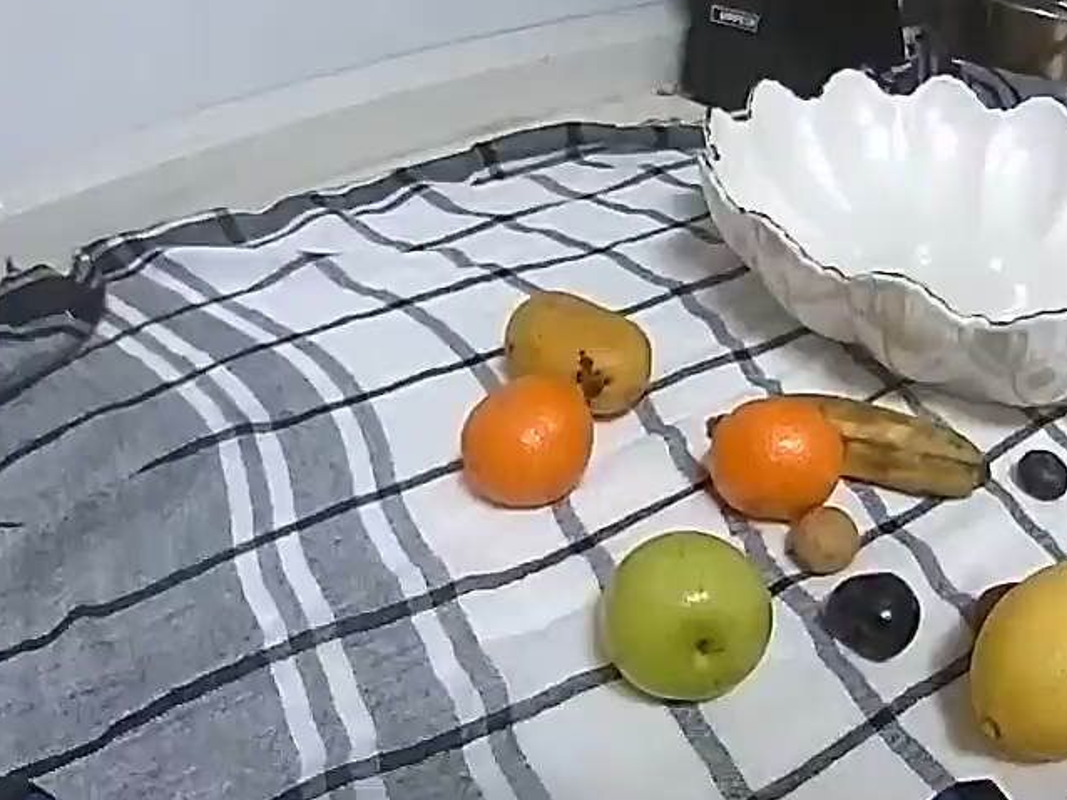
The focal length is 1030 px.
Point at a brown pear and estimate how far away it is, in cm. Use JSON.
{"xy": [576, 350], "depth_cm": 38.4}
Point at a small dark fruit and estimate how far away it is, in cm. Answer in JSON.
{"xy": [1044, 476], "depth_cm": 34.9}
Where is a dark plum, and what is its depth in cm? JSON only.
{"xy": [873, 615], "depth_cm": 29.5}
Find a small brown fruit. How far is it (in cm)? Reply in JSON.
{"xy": [823, 539], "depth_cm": 32.3}
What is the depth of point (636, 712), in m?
0.294
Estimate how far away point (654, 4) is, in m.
0.693
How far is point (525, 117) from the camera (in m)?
0.668
